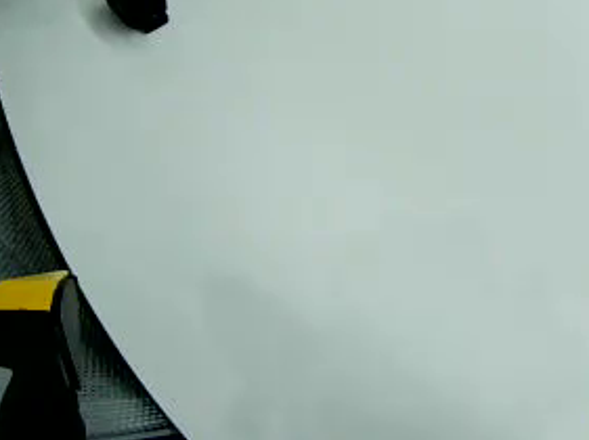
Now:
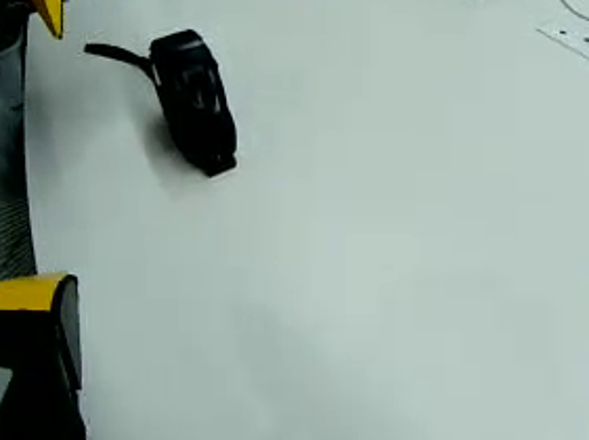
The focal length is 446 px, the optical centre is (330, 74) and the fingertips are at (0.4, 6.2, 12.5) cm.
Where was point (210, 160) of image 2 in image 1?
[148, 20]
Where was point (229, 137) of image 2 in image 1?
out of view
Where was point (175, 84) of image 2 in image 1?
out of view
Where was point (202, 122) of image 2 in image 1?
out of view
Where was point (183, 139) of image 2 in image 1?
[123, 9]
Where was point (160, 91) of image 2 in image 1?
out of view
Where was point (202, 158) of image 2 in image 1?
[140, 20]
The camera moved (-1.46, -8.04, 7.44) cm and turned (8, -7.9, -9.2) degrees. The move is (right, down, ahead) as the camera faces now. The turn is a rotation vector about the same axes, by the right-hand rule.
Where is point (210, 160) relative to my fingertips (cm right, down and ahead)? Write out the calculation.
Match in image 1: (148, 20)
Lens distortion: too large to triangulate
Depth ≈ 31.9 cm
Right of the camera ≈ -8.9 cm
Down from the camera ≈ 6.4 cm
Offset = (right, down, depth) - fingertips = (-8.9, 6.4, 31.9) - (0.4, 6.2, 12.5) = (-9.3, 0.2, 19.4) cm
Is that point where the fingertips would close? no
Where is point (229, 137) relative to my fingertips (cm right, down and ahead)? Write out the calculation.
Match in image 1: out of view, so can't triangulate
Depth ≈ 32.4 cm
Right of the camera ≈ -7.5 cm
Down from the camera ≈ 4.6 cm
Offset = (right, down, depth) - fingertips = (-7.5, 4.6, 32.4) - (0.4, 6.2, 12.5) = (-7.9, -1.6, 19.9) cm
Is that point where the fingertips would close? no
